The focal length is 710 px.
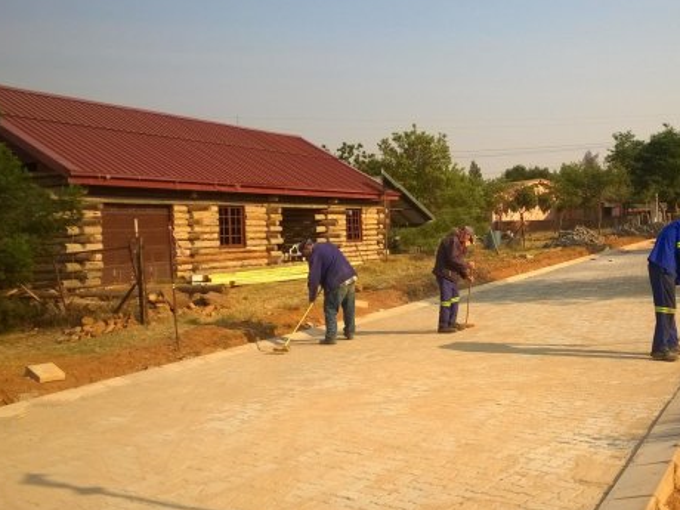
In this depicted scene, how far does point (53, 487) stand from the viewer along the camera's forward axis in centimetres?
497

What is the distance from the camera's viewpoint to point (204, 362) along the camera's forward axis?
9255 mm

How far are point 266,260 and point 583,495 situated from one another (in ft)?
54.4

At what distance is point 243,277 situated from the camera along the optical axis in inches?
697

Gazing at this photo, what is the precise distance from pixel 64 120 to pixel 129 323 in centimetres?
852

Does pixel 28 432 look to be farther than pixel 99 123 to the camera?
No

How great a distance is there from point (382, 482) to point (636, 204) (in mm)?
59163

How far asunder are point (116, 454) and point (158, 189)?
1221cm

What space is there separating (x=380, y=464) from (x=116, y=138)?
15.6m

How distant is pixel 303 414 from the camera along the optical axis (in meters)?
6.47

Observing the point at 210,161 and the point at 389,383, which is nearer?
the point at 389,383

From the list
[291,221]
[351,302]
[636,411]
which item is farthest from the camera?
[291,221]

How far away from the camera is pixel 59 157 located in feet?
48.3

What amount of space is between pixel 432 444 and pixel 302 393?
7.10 feet

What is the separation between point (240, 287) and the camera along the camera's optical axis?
683 inches

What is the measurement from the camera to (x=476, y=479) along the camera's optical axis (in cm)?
461

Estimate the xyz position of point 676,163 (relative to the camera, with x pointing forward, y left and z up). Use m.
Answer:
(55.19, -26.21, 7.14)

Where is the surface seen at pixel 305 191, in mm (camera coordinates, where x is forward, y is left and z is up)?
(21638, 1049, 1921)

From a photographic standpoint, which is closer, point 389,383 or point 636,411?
point 636,411

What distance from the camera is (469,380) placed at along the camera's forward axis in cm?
739

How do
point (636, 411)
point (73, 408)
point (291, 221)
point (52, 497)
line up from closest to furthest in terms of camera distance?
point (52, 497) → point (636, 411) → point (73, 408) → point (291, 221)

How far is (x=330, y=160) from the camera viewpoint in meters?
27.7

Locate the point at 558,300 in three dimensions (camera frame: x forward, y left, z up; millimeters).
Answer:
(13634, -4184, -880)
